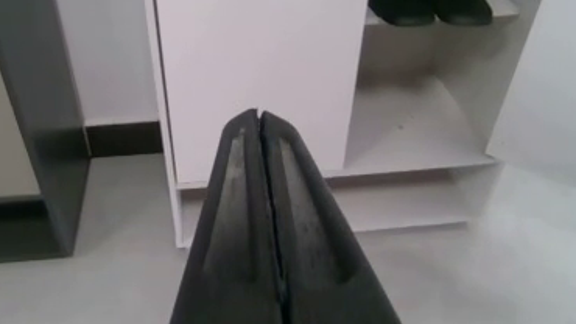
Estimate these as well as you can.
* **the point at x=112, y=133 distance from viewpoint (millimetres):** 841
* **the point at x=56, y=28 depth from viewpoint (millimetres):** 695
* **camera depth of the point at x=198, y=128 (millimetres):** 591
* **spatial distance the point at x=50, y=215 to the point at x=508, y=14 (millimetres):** 614
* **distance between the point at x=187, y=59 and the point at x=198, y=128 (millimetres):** 90
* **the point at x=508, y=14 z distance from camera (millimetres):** 628
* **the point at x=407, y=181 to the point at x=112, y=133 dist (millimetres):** 484
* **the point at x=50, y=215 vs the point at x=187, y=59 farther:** point at x=50, y=215
